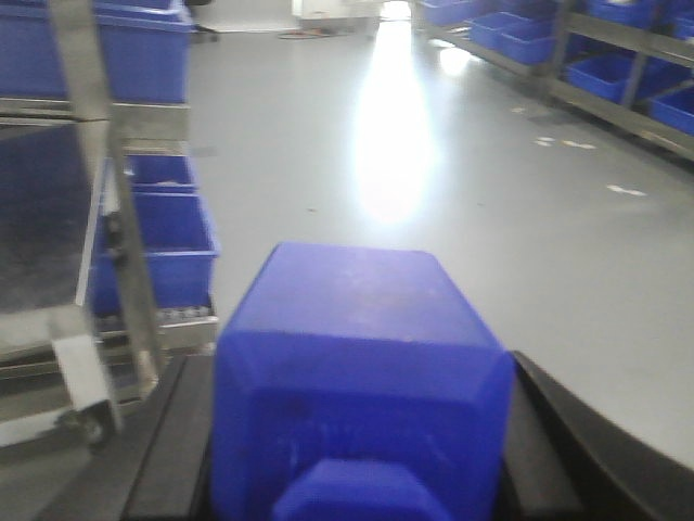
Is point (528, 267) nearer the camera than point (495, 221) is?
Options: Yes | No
Yes
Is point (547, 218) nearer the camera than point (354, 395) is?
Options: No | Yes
No
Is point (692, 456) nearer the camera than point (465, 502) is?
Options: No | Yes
No
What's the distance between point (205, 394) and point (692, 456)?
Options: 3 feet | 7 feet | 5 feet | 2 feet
5 feet
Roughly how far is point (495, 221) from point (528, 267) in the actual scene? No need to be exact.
1 foot.
